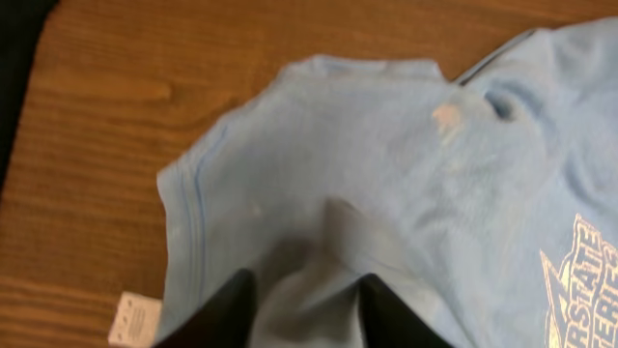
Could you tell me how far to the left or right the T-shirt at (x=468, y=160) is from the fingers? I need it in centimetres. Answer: 8.9 centimetres to the right
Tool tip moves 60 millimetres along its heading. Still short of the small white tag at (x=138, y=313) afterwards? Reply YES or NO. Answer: NO
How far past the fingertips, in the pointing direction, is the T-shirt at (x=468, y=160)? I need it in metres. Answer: 0.088 metres
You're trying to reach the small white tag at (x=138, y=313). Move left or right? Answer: Left
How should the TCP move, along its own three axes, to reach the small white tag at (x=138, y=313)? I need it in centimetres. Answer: 9.3 centimetres to the left; 7.0 centimetres down; 4.8 centimetres forward
